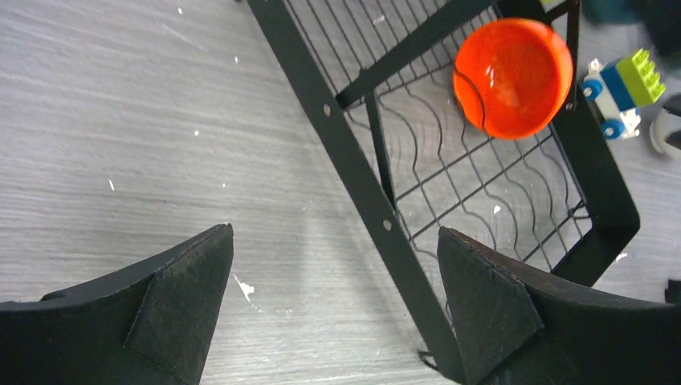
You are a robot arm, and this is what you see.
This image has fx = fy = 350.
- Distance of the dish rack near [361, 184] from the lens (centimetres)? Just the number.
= 27.2
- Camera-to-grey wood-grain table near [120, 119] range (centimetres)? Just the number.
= 24.8
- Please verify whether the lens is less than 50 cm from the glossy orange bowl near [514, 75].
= yes
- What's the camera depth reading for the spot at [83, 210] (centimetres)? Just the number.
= 23.2
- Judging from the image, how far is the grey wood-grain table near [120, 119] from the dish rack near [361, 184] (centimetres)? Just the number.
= 18.3
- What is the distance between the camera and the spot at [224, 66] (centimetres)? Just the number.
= 28.4
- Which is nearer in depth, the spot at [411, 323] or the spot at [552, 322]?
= spot at [552, 322]
